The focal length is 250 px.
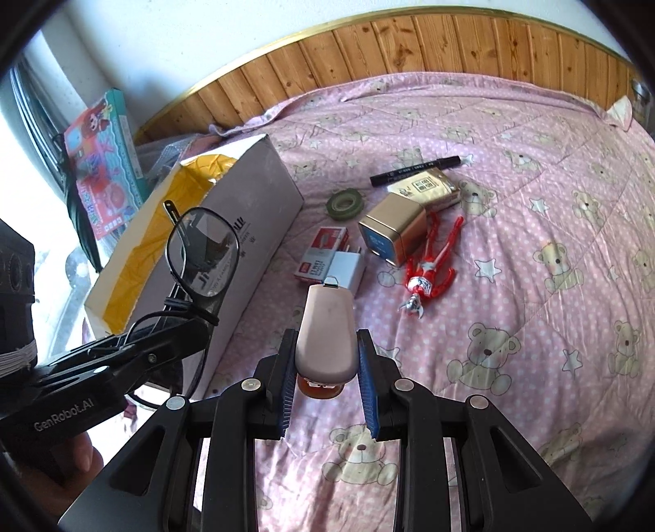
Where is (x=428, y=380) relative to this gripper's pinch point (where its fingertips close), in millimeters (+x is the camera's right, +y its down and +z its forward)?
(83, 52, 49)

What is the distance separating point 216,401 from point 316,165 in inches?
15.75

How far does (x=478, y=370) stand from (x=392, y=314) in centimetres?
9.4

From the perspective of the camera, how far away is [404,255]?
237 millimetres

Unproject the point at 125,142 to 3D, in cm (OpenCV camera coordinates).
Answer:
(-64.0, -41.4, 54.2)

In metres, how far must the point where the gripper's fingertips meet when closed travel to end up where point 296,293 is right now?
0.148

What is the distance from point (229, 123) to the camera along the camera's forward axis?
66.6cm

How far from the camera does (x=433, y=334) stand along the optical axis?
0.198m

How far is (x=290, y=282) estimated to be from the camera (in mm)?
285

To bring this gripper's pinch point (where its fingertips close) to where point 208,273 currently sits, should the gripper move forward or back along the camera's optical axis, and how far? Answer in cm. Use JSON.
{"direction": "forward", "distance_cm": 2.4}

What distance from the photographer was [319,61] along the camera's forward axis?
0.453 m

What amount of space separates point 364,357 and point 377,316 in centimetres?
13.2

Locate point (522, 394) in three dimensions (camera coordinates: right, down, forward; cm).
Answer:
(15.8, 9.9, 13.7)

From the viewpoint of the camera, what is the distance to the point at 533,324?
162 millimetres

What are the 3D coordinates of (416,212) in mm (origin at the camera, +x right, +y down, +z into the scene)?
(87, -55, 221)

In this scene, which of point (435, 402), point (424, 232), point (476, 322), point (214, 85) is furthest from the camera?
point (214, 85)

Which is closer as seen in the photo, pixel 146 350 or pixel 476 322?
pixel 146 350

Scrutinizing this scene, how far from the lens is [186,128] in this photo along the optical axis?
2.283ft

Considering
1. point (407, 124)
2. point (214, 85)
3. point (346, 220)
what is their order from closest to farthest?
point (346, 220) < point (407, 124) < point (214, 85)

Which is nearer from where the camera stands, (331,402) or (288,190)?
(331,402)

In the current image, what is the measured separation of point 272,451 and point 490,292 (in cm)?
24.6

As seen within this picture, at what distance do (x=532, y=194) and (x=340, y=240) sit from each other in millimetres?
254

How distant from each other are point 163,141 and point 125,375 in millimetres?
886

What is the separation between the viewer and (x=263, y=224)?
29.1cm

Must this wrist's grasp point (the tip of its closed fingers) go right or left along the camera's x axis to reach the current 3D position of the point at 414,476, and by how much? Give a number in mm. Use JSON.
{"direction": "right", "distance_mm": 20}

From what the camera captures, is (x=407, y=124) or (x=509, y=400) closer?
(x=509, y=400)

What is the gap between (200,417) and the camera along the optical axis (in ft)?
0.213
